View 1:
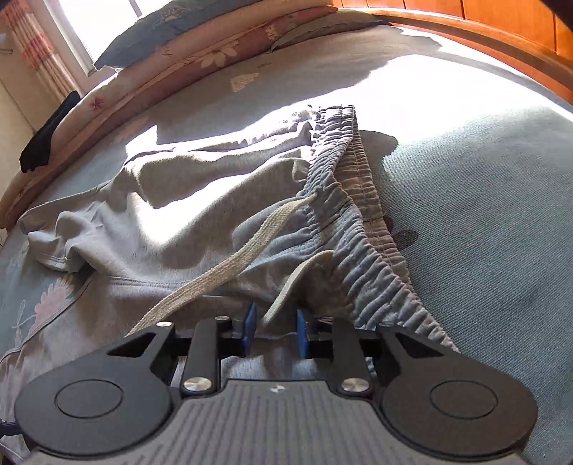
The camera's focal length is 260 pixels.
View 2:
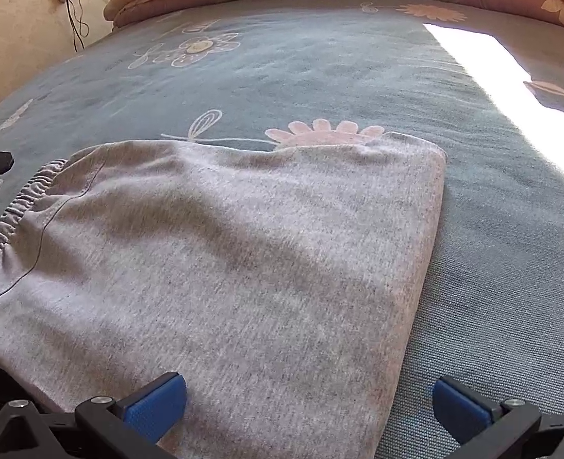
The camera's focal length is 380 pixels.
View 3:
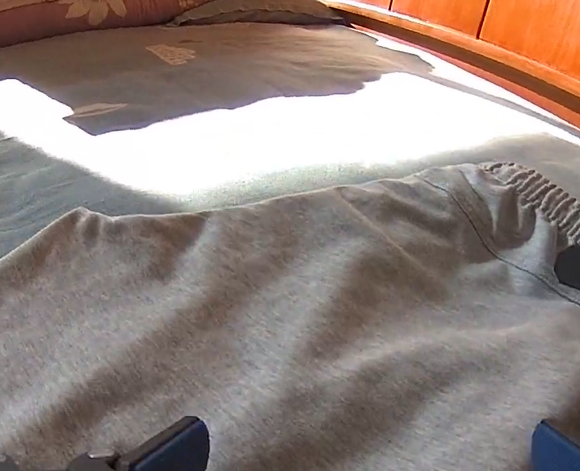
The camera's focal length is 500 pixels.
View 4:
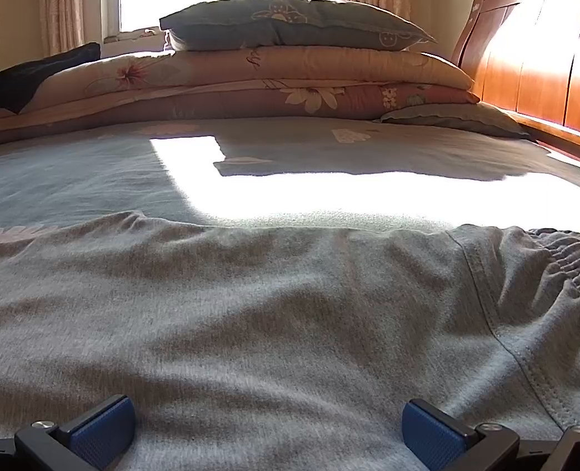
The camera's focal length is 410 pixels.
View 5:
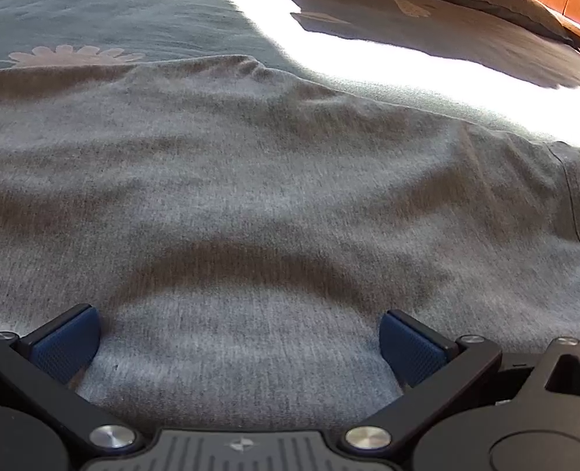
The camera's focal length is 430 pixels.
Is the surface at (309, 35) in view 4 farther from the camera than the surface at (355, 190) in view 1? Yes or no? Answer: yes
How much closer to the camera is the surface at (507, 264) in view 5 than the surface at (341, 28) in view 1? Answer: 44.2 centimeters
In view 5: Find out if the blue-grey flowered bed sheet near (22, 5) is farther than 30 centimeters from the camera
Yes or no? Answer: yes
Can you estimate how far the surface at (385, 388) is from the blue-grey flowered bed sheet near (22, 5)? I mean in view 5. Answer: around 58.9 centimeters
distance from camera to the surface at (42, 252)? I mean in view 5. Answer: around 16.1 centimeters
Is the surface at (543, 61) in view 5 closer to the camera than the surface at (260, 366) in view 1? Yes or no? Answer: no
